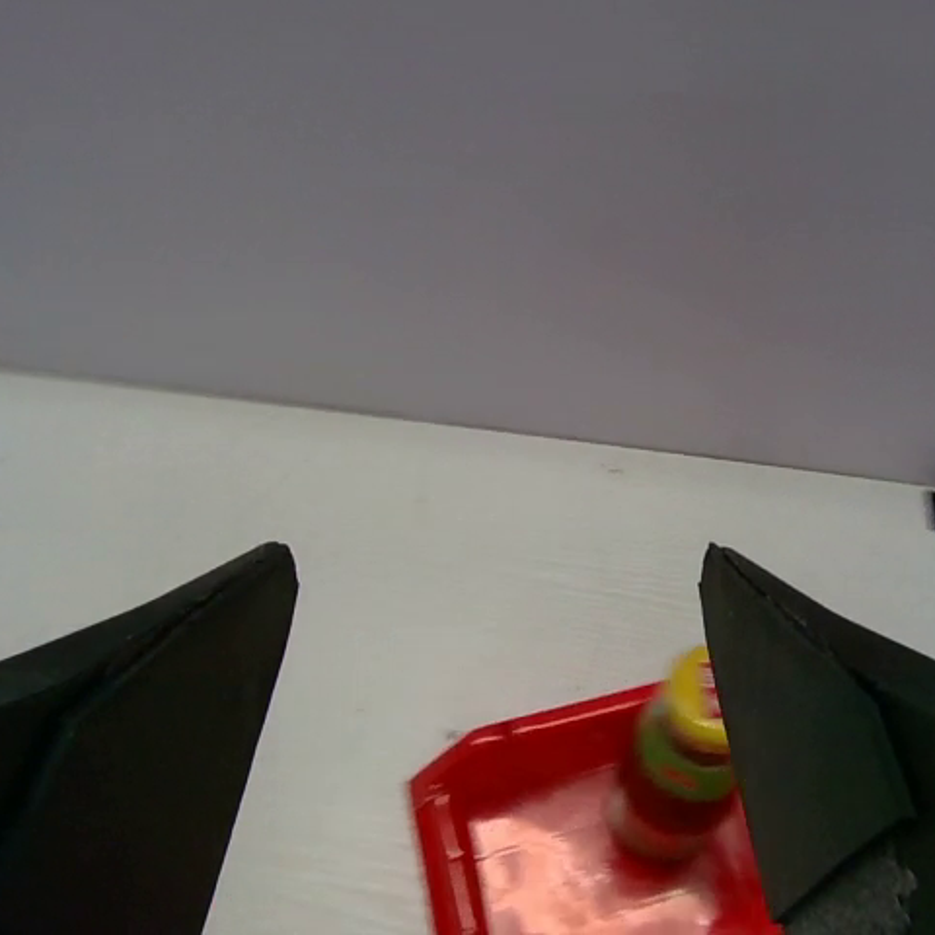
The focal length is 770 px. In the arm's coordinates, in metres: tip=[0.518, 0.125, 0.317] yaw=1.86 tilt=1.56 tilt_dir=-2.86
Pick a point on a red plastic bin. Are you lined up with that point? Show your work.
Red plastic bin: pixel (521, 856)
Spot straight below the gripper: (548, 876)
Gap right in the image ≈ -0.014 m
Gap up in the image ≈ 0.009 m
Image right, in the arm's axes = (cos(yaw), sin(yaw)) = (cos(1.86), sin(1.86)) = (-0.285, 0.958)
Image up, in the arm's axes = (-sin(yaw), cos(yaw)) = (-0.958, -0.285)
Move = gap right × image right + gap up × image up = -0.014 × (-0.285, 0.958) + 0.009 × (-0.958, -0.285) = (-0.005, -0.016) m
Target = tip + move = (0.518, 0.125) + (-0.005, -0.016) = (0.513, 0.109) m
Length of the move = √((-0.005)² + (-0.016)²) = 0.017 m
Lined up (within 0.02 m)? 0.017 < 0.02, so yes
